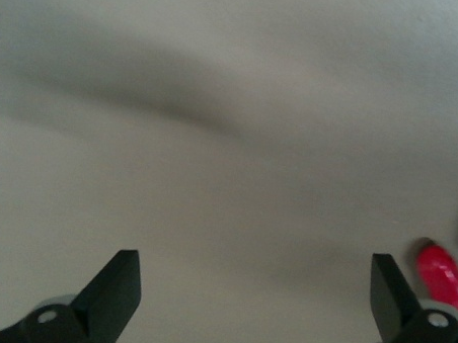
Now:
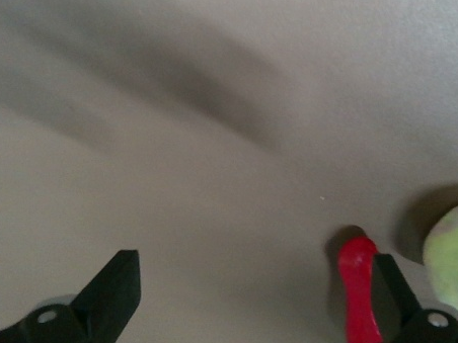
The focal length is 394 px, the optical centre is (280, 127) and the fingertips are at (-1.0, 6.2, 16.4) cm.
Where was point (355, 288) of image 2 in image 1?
[436, 287]
